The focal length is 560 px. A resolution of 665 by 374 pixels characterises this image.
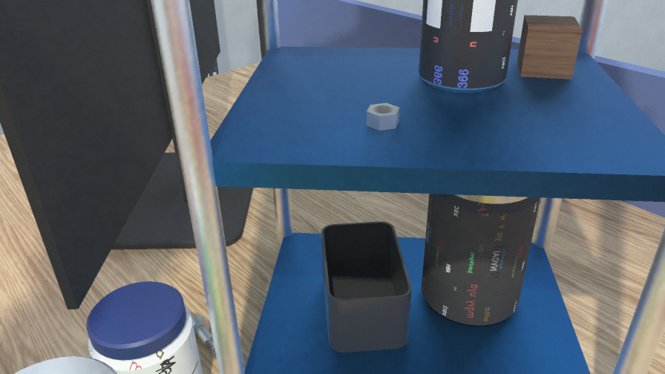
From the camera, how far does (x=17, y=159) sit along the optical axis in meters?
0.343

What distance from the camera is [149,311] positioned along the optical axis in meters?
0.396

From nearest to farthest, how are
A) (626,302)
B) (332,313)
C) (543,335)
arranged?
(332,313) → (543,335) → (626,302)

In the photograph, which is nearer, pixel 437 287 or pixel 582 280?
pixel 437 287

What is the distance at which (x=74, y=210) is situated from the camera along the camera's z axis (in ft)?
1.326

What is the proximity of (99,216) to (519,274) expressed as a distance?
1.152ft

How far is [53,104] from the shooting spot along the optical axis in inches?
14.81

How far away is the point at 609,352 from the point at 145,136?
47.8 centimetres

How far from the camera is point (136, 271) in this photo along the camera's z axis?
59.2 cm

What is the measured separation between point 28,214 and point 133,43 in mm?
302

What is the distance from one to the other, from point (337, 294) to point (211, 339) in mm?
121

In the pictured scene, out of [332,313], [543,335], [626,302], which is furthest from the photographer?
[626,302]

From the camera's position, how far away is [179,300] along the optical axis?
0.406 metres

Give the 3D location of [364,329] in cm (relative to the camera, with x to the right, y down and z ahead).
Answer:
(2.6, 11.8, 45.8)

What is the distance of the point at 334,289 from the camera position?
1.748ft

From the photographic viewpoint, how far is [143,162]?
1.806 feet

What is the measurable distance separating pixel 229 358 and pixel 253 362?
0.071 meters

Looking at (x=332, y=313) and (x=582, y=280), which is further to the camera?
(x=582, y=280)

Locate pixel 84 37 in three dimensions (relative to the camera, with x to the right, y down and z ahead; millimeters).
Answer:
(-190, -115, 426)

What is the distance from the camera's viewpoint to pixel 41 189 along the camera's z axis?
360 millimetres

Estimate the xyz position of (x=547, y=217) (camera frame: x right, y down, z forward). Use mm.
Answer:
(220, 31, 567)

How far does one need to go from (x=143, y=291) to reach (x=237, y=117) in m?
0.152
